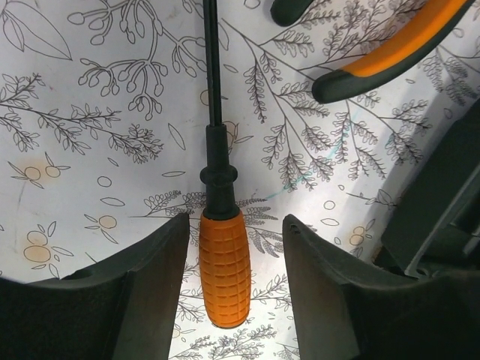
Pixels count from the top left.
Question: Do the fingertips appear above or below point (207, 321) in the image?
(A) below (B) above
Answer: B

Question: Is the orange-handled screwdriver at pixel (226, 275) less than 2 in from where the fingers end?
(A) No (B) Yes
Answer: B

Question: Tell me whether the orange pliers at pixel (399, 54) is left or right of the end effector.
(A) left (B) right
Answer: B

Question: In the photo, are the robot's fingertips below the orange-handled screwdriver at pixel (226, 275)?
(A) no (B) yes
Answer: A

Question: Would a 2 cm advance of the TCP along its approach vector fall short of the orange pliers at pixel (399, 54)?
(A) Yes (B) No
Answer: A

